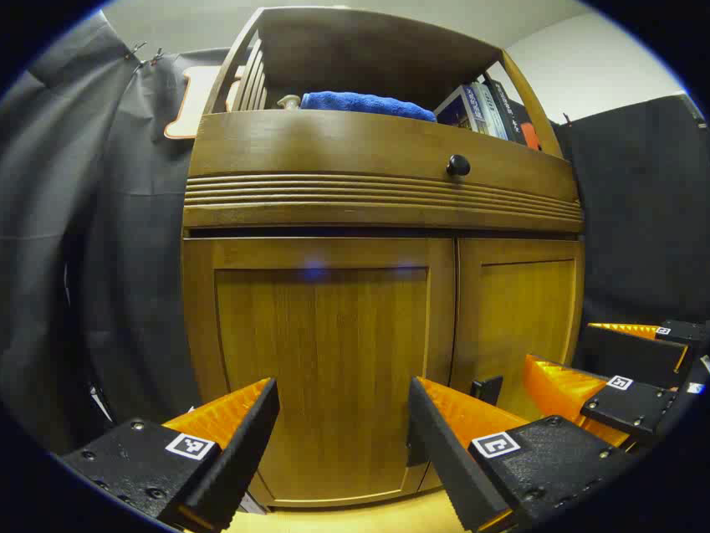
Looking at this photo, is the surface at (163, 304) or the surface at (347, 362) farther from where the picture was taken?
A. the surface at (163, 304)
B. the surface at (347, 362)
A
The surface at (447, 347) — depth?
A. 57.8 cm
B. 26.9 cm
B
Work out how far the surface at (170, 231) is from the camera's viewpoint.
A. 78.9 cm
B. 51.6 cm
B
Give me the range from the camera to the surface at (305, 69).
A. 49.2 cm
B. 29.2 cm
C. 17.4 cm
D. 82.7 cm
A
Work out how far the surface at (447, 347) is from the surface at (277, 363).
A. 9.1 cm
B. 12.8 cm
C. 18.0 cm
D. 6.5 cm
C
Say the depth of the surface at (277, 363).
A. 83.9 cm
B. 23.8 cm
C. 157.6 cm
D. 44.6 cm
B
